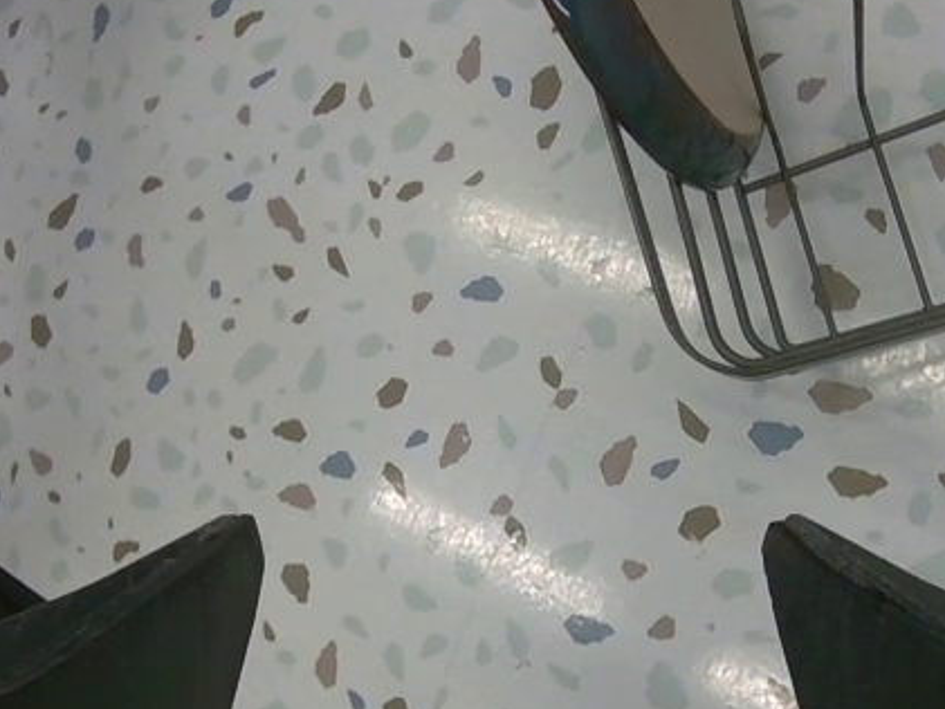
Project the fingertip-to-rack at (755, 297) vector onto the approach axis: how long is it in cm? A rough figure will do. Say it as you would aloud. -> Seventeen centimetres.
Is the rack found on the right side of the jaws from the camera's view? -> Yes.
